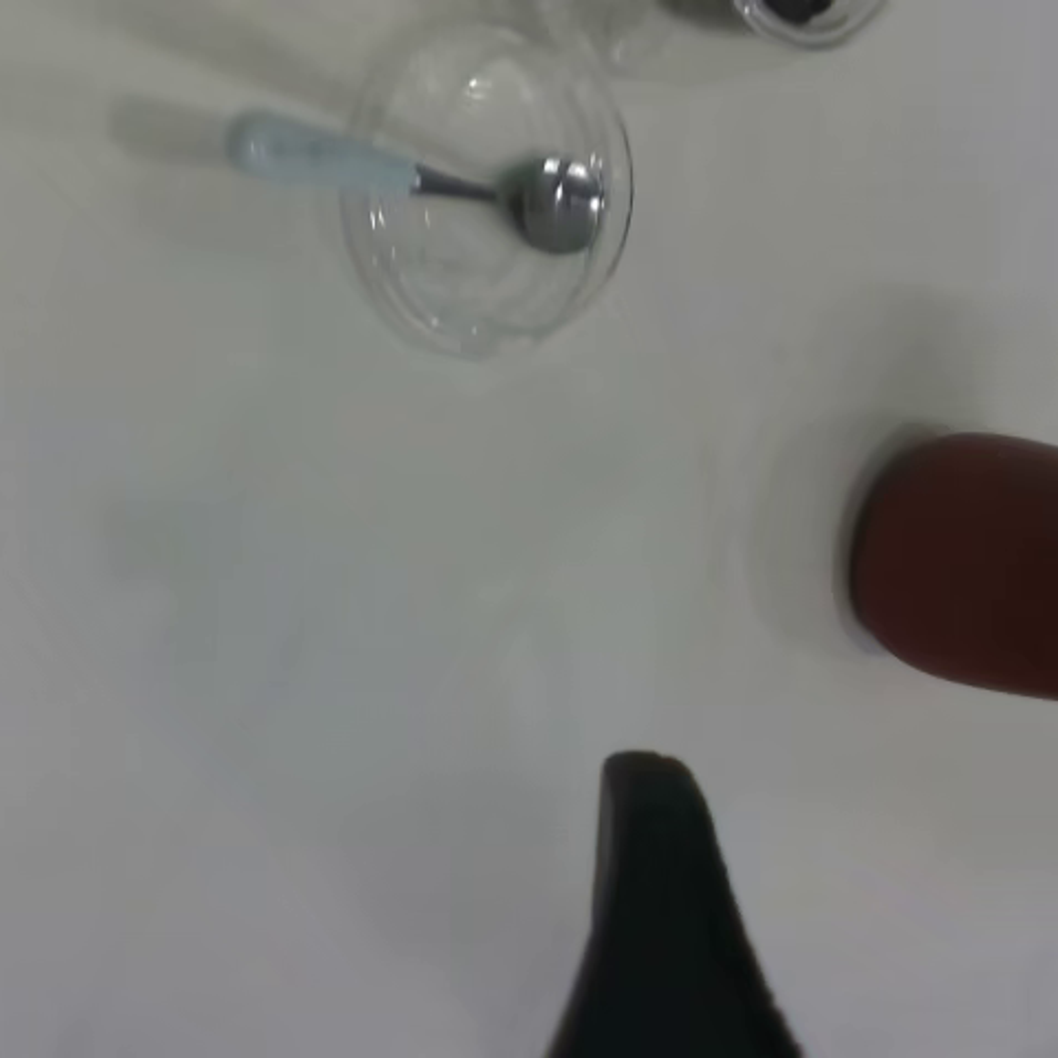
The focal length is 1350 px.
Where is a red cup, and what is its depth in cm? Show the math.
Position in the image: (984, 541)
Endpoints: (981, 435), (981, 686)
Span in pixels = 686 - 435 = 251 px
True span: about 9.2 cm
Distance from the camera = focal length * true span / span in pixels = 1350 * 9.2 / 251 = 49.5 cm
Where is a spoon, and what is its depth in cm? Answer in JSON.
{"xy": [552, 197], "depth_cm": 39.5}
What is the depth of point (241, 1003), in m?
0.389
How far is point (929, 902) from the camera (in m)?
0.601
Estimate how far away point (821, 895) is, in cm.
55.0
